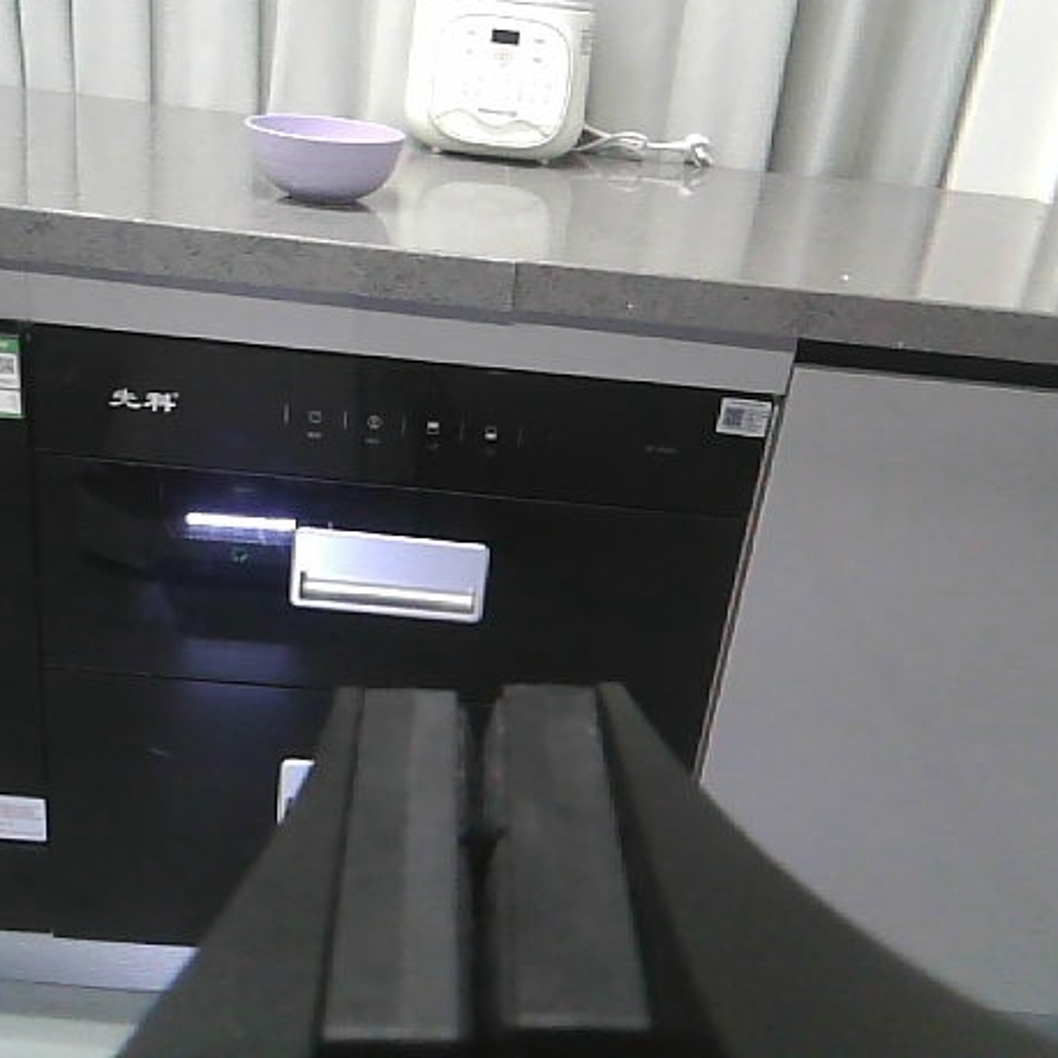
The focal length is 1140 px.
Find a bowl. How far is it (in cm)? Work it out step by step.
Pixel: (326, 158)
Edge pixels: (252, 154), (393, 164)
Span in the image = √((393 − 252)² + (164 − 154)²) = 141 px
Real span ≈ 11.6 cm
Distance from the camera = focal length × real span / span in the image = 1140 × 11.6 / 141 = 93.8 cm
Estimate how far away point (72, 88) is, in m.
1.434
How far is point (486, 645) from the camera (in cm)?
101.2
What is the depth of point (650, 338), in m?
0.899
